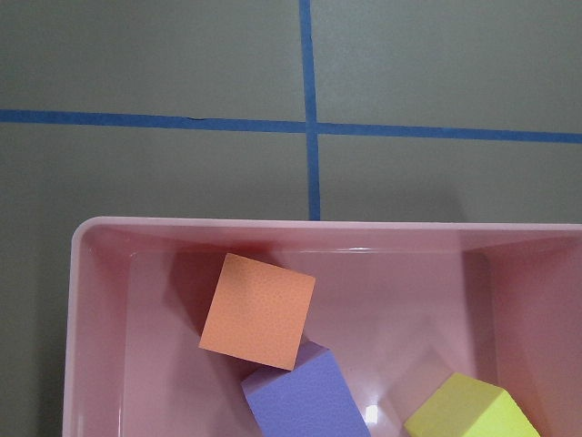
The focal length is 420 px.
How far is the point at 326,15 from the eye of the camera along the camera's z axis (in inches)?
14.92

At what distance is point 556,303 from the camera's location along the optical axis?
1.006 ft

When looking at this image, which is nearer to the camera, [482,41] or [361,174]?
[361,174]

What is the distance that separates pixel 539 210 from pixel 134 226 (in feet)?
1.17

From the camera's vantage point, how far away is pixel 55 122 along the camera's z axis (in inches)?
12.70

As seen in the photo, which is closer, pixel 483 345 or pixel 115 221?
pixel 115 221

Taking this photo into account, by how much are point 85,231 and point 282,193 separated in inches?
6.43

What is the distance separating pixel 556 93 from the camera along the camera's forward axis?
0.41 metres

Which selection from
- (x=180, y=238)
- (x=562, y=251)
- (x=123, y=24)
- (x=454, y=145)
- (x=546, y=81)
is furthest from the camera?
(x=546, y=81)

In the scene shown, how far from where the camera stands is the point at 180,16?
0.35 meters

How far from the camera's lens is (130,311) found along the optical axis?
0.31m

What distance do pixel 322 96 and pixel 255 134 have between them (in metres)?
0.07

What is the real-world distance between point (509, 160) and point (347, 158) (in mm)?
158

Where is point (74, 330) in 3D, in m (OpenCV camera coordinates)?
(-0.111, 0.056, 0.216)

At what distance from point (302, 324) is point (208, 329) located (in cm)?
5.9

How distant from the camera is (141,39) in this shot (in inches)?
13.56

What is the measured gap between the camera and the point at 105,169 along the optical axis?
325 mm

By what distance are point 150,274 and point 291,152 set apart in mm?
149

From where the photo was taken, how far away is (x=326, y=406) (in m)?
0.27

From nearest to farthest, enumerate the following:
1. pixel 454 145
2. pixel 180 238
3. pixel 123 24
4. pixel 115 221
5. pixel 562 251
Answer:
pixel 115 221 < pixel 180 238 < pixel 562 251 < pixel 123 24 < pixel 454 145

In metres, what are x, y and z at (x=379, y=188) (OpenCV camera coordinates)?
(0.077, -0.027, 0.366)

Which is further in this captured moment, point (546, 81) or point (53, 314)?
point (546, 81)

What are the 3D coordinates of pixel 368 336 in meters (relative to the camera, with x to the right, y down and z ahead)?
(0.063, 0.094, 0.342)
